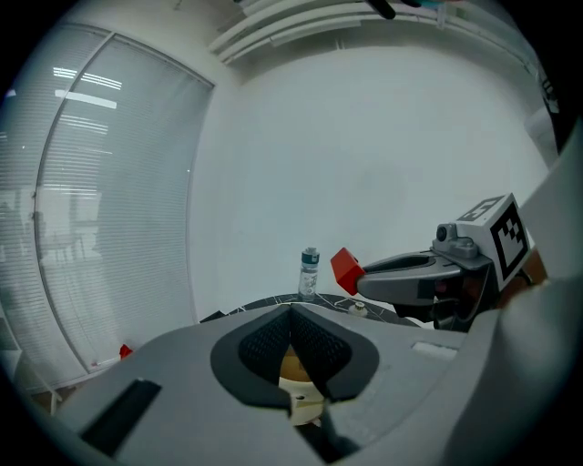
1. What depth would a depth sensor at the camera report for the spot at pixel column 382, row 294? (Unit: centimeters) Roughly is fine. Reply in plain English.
The depth of the spot at pixel column 382, row 294 is 11 cm.
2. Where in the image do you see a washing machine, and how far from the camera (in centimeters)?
This photo doesn't show any washing machine.
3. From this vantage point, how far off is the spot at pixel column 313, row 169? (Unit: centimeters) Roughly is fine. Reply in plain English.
The spot at pixel column 313, row 169 sits 77 cm from the camera.
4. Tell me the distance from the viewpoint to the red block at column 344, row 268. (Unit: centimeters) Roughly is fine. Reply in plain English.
The z-distance from the camera to the red block at column 344, row 268 is 14 cm.
